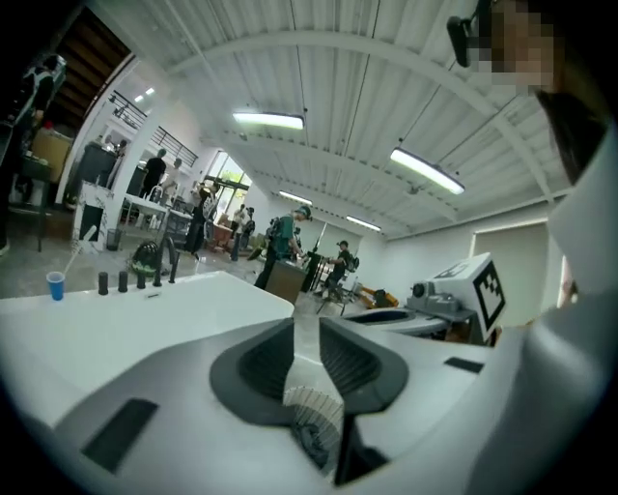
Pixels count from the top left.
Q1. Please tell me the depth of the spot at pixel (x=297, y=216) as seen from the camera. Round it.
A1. roughly 2.10 metres

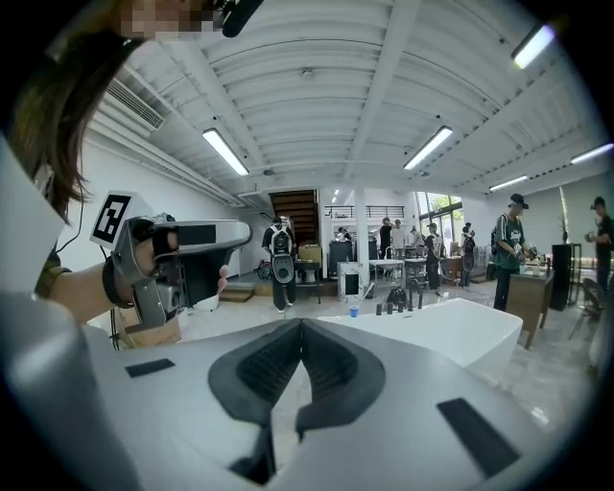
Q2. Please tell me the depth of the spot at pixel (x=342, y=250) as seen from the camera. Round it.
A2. roughly 3.48 metres

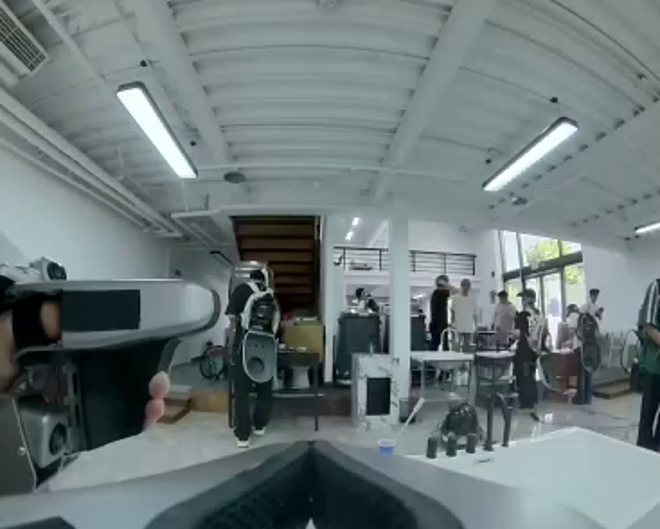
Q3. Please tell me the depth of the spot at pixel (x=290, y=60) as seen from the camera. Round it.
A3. roughly 1.66 metres

